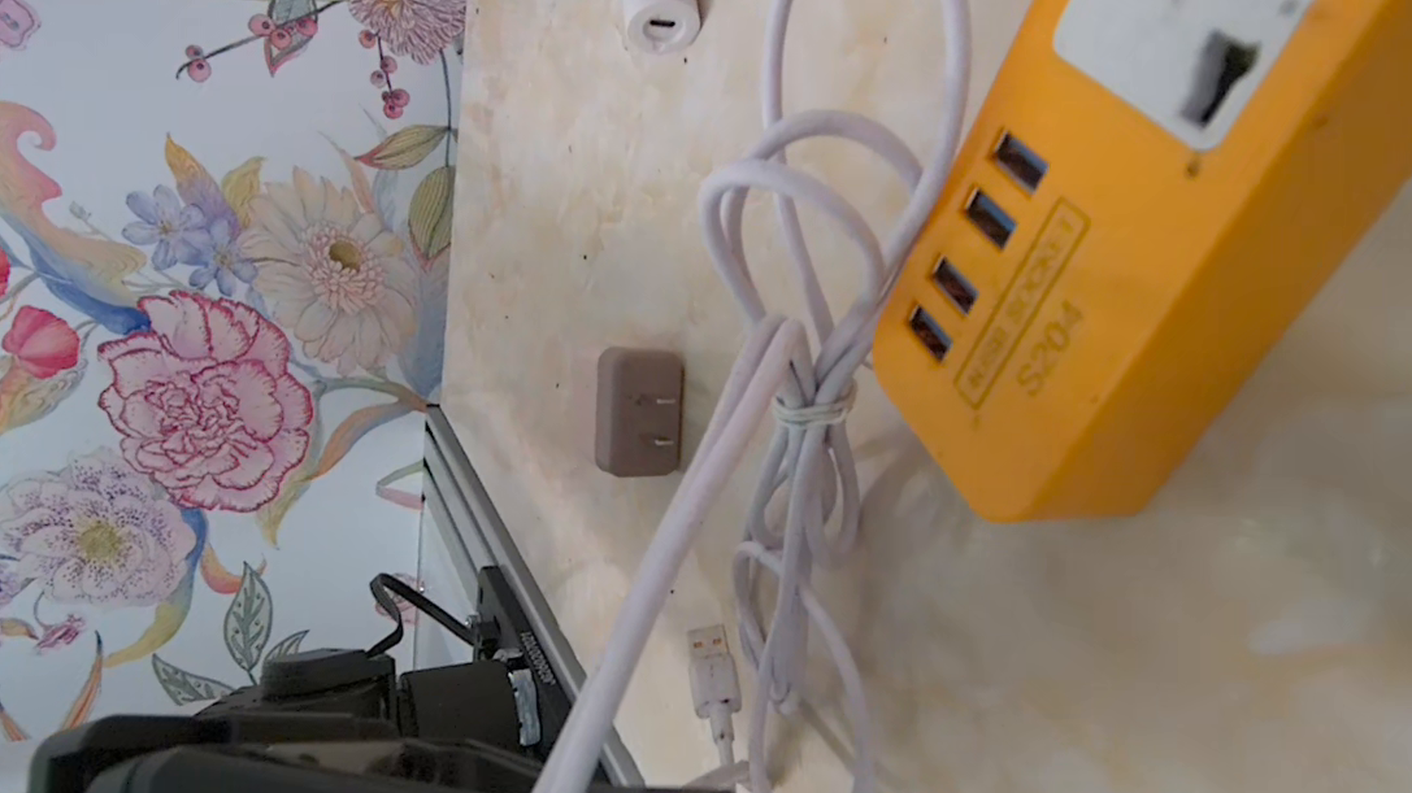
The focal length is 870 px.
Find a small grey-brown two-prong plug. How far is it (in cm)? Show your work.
Location: (639, 408)
Edge pixels: (639, 349), (639, 476)
Apparent size = 476 - 349 = 127 px
True size ≈ 4.2 cm
Distance = focal length · true size / apparent size = 870 · 4.2 / 127 = 28.8 cm
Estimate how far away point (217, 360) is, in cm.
61.8
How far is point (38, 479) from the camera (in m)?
0.594
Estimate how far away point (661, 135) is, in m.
0.314
